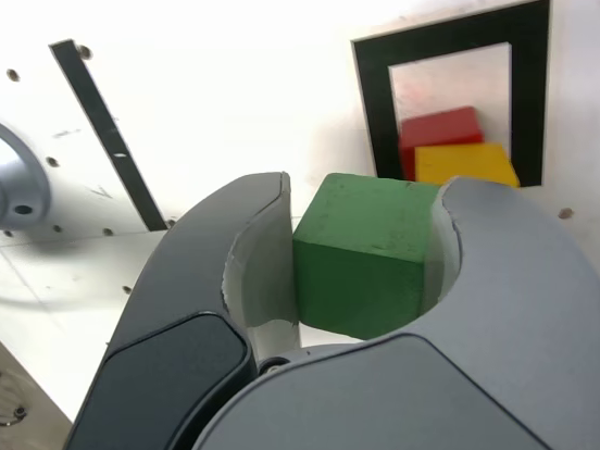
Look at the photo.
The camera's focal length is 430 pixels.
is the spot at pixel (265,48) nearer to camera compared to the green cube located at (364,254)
no
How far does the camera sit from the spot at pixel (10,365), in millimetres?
2029 millimetres
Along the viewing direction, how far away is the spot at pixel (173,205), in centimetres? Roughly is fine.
32 centimetres
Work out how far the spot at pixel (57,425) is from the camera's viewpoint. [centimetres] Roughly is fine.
230 centimetres
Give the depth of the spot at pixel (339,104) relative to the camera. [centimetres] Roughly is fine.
25 centimetres
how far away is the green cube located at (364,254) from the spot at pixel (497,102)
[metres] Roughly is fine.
0.17 metres
